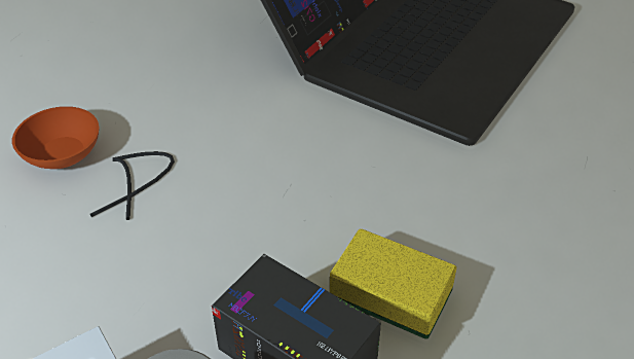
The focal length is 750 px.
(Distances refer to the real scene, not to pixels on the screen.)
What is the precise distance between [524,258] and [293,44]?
1.308 ft

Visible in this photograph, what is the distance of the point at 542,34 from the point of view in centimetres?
103.5

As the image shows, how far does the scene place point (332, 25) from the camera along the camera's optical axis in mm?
1012

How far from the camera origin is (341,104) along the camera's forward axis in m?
0.945

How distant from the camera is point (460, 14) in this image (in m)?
1.069

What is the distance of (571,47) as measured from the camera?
1.033 m

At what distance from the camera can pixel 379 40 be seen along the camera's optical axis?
1.024 m

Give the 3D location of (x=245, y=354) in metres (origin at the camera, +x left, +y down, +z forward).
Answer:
(0.063, 0.153, 0.663)

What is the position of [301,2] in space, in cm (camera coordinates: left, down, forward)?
(2.0, -23.0, 97.3)

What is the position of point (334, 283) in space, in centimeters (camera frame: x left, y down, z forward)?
(-1.7, 9.8, 71.4)

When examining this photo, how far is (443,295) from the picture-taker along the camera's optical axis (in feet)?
2.280

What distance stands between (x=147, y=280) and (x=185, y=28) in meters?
0.448

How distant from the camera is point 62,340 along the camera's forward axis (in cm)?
70.0

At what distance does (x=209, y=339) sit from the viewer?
27.59 inches
